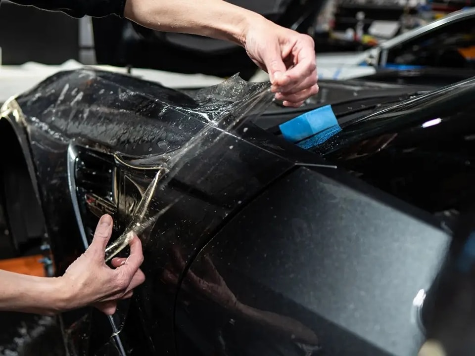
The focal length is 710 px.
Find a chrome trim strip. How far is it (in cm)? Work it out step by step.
Pixel: (73, 191)
Edges: (70, 144), (84, 248)
Size in pixels = sqrt((84 - 70)^2 + (248 - 144)^2) = 105 px
Real size: about 20.0 cm
Depth = focal length * real size / size in pixels = 710 * 20.0 / 105 = 135.2 cm
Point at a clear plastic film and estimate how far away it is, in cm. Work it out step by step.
Pixel: (215, 114)
Edges: (105, 255), (248, 83)
Size in pixels = sqrt((248 - 105)^2 + (255 - 83)^2) = 224 px
Real size: about 37.1 cm
Depth = focal length * real size / size in pixels = 710 * 37.1 / 224 = 117.6 cm
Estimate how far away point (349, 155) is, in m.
1.086
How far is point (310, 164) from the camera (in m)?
1.053
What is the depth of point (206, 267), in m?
1.046
